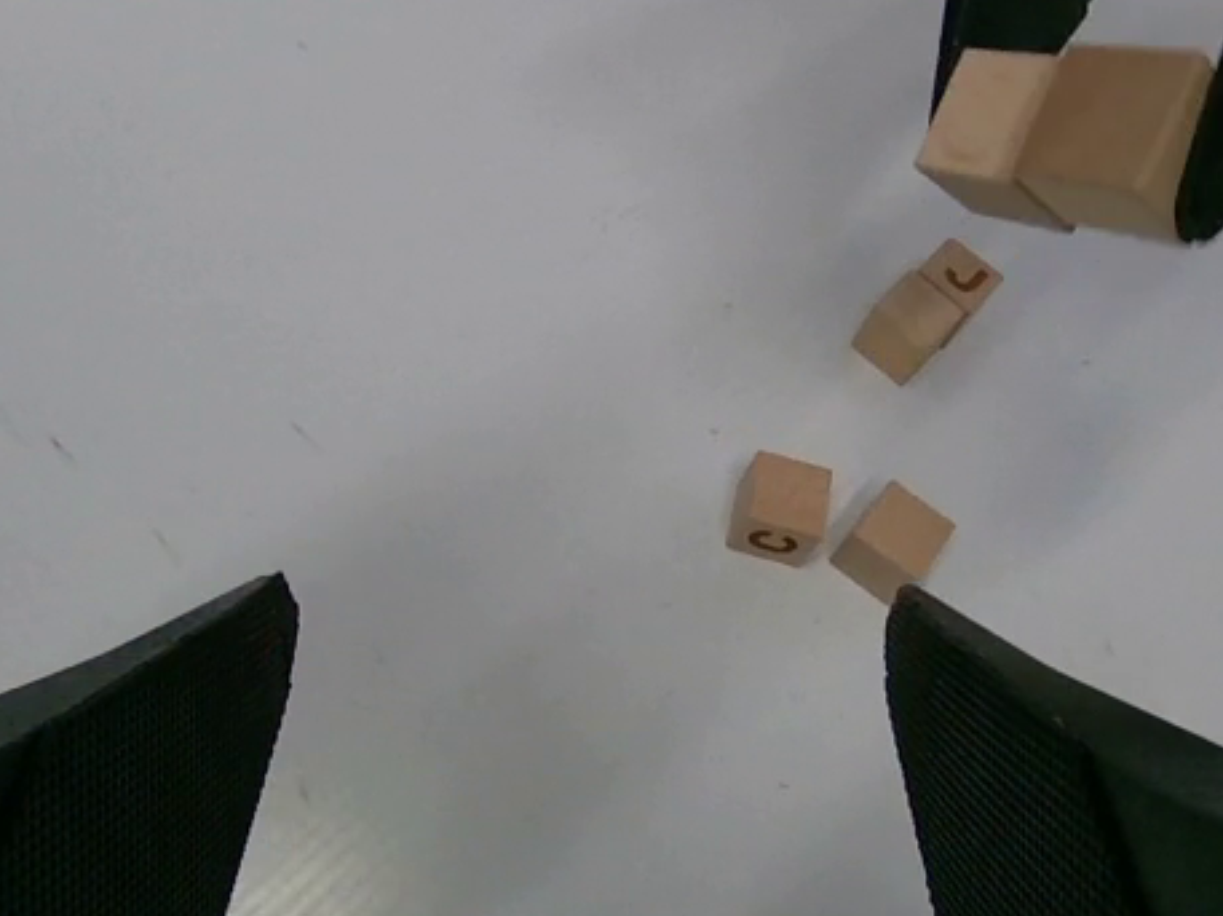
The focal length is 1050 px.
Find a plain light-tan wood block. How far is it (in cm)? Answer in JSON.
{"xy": [1119, 113], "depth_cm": 21.2}
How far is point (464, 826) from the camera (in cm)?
34.7
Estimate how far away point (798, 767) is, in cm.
37.3
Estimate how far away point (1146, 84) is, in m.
0.210
